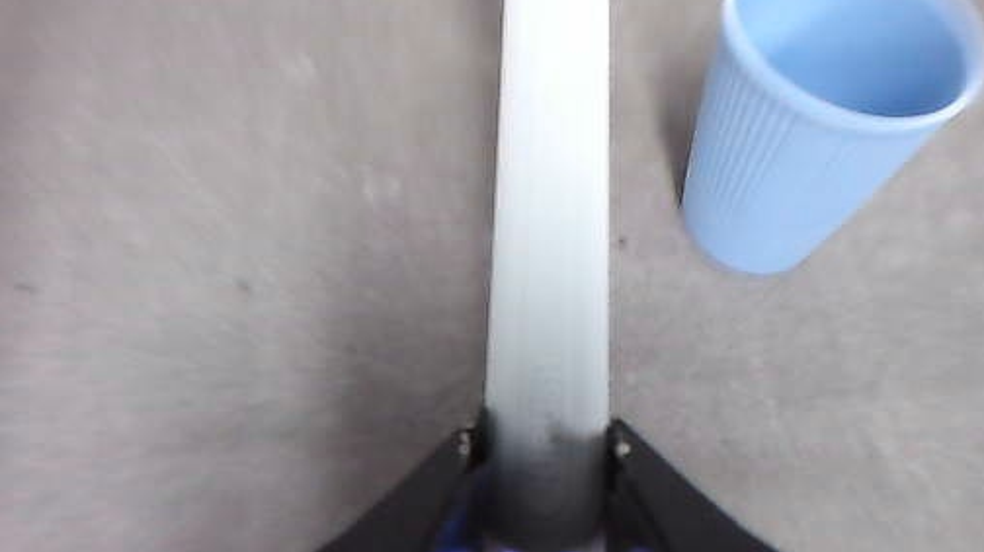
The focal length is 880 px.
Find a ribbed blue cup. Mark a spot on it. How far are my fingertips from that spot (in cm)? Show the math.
Where the fingertips would meet: pixel (543, 451), depth ≈ 13.3 cm
Ribbed blue cup: pixel (852, 51), depth ≈ 32.1 cm
Ahead = object depth − fingertip depth = 32.1 − 13.3 = 18.8 cm
Right of the fingertips ≈ 11.1 cm
Down from the fingertips ≈ -10.7 cm
Distance = √(ahead² + right² + down²) = √(18.8² + 11.1² + (-10.7)²) = 24.3 cm
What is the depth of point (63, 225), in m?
0.330
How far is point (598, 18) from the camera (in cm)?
13.8
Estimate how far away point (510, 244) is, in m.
0.126
